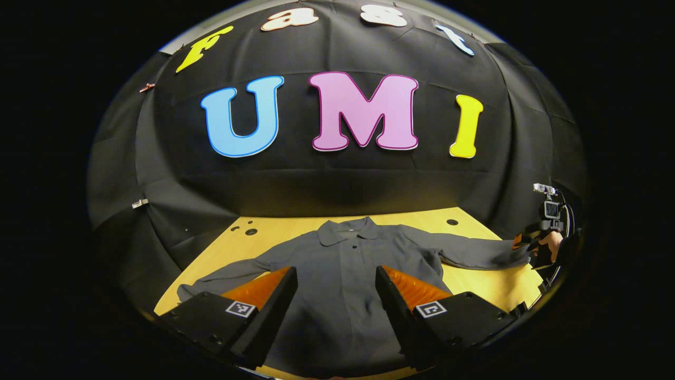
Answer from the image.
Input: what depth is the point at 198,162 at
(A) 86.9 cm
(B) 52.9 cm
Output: (B)
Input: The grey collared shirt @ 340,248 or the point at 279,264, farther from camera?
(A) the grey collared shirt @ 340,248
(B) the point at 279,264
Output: (A)
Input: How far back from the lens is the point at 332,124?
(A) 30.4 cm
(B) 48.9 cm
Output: (B)
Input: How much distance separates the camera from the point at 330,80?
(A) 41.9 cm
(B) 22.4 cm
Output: (A)
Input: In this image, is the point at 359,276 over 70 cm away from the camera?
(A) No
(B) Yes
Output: (A)
